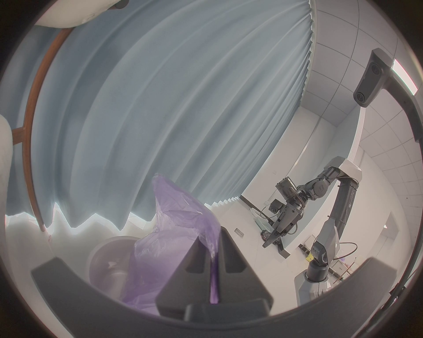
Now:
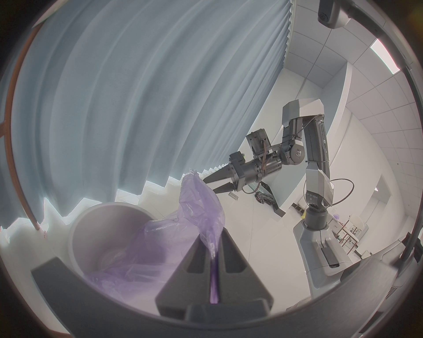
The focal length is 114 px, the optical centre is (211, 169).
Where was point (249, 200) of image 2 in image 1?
[255, 238]
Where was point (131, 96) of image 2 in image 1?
[161, 136]
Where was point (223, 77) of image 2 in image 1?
[245, 120]
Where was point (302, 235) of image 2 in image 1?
[301, 286]
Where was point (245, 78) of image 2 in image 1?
[265, 119]
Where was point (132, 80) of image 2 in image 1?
[163, 122]
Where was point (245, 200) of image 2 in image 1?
[251, 238]
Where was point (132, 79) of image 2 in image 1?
[164, 121]
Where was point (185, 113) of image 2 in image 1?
[206, 152]
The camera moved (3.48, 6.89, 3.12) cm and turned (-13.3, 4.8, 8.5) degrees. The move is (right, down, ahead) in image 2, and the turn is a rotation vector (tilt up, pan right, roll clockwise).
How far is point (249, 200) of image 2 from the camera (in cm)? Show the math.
Match in image 1: (255, 238)
Lens distortion: too large to triangulate
Depth ≈ 136.0 cm
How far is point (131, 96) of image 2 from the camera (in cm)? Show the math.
Match in image 1: (161, 136)
Lens distortion: too large to triangulate
Depth ≈ 25.9 cm
